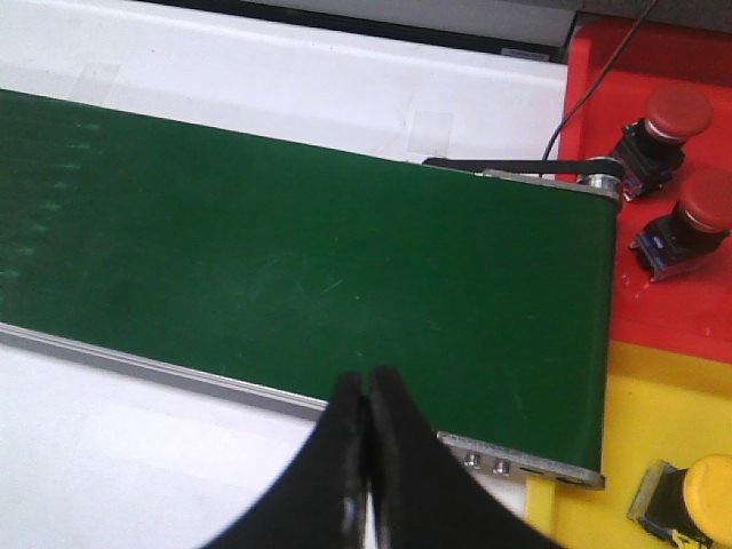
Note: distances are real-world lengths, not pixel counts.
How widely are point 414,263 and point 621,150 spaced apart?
6.92 inches

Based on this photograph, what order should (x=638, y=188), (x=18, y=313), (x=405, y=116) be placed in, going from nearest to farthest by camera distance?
1. (x=18, y=313)
2. (x=638, y=188)
3. (x=405, y=116)

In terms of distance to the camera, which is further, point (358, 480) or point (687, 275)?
point (687, 275)

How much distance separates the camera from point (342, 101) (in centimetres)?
44.8

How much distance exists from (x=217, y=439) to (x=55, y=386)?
112mm

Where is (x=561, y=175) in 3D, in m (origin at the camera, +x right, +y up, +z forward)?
(0.128, 0.055, 0.364)

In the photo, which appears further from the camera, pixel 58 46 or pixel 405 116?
pixel 58 46

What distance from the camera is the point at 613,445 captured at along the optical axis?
325 millimetres

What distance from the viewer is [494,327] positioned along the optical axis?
289 millimetres

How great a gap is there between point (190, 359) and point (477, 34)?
346mm

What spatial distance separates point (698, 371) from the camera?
32.2 cm

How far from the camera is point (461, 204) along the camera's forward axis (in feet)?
1.052

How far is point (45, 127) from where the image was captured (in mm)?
360

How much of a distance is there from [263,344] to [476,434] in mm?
114

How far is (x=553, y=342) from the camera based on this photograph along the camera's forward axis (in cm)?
28.5

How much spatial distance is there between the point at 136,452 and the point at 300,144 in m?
0.209

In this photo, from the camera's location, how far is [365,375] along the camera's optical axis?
0.276 m

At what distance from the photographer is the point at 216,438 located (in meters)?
0.340

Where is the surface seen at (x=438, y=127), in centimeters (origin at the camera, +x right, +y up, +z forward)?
(5.8, 10.2, 43.2)

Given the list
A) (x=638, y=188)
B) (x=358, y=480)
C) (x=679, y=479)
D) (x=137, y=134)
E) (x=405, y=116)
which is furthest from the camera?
(x=405, y=116)

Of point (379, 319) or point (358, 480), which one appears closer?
point (358, 480)

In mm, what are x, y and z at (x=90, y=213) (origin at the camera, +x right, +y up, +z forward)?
(-158, 28, 330)

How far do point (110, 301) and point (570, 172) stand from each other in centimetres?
26.8
